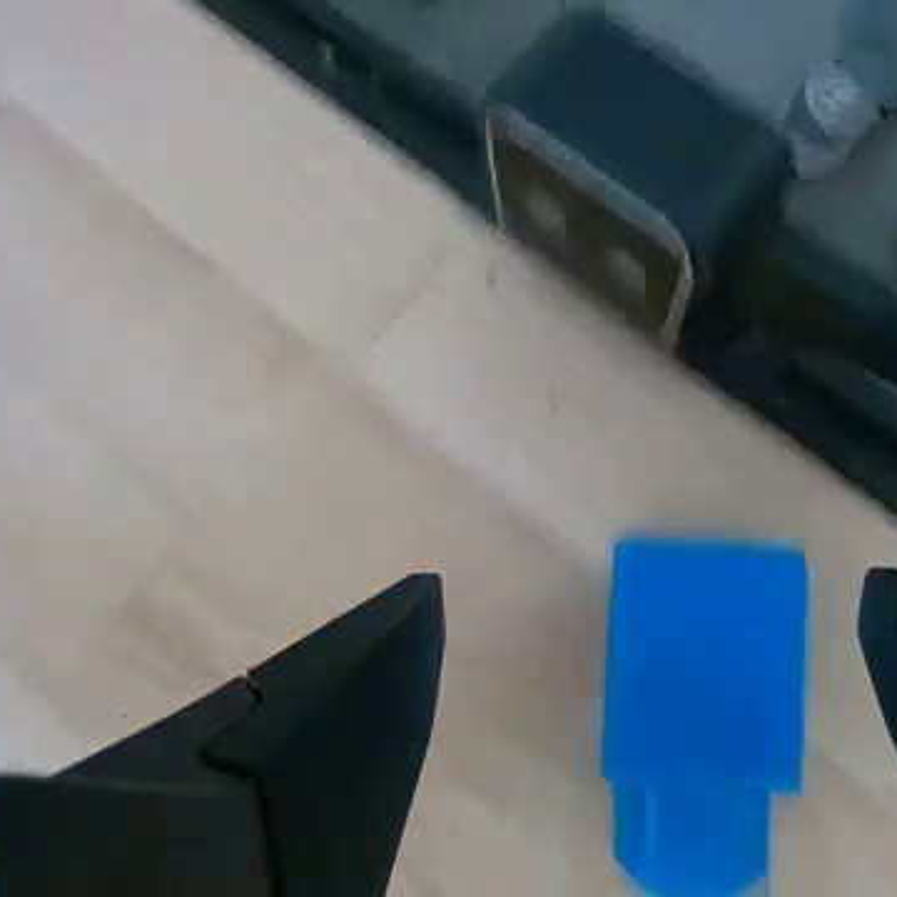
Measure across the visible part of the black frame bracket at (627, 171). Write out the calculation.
Actual span ≈ 4.7 cm
Endpoints: (498, 77), (736, 250)
Span in the image = √((736 − 498)² + (250 − 77)²) = 294 px
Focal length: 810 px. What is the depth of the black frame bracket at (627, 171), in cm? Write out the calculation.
Depth = focal length × actual span ÷ span in the image = 810 × 4.7 ÷ 294 = 12.9 cm
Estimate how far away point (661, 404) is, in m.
0.17
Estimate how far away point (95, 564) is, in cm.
17.3
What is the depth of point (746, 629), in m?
0.13
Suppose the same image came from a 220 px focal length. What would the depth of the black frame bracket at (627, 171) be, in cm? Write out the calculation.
Depth = focal length × actual span ÷ span in the image = 220 × 4.7 ÷ 294 = 3.5 cm
